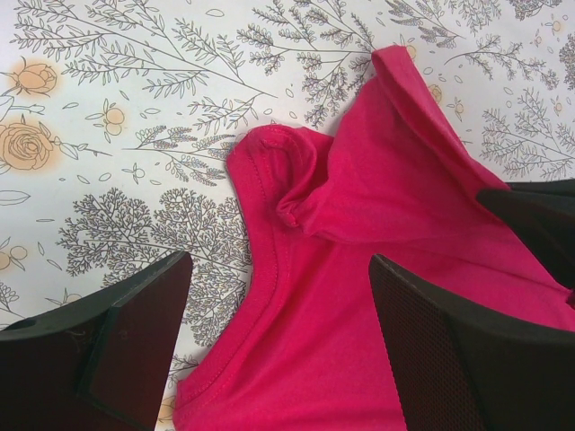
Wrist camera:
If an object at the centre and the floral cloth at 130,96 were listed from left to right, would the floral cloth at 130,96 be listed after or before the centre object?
before

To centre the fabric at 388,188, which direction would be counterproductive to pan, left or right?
left

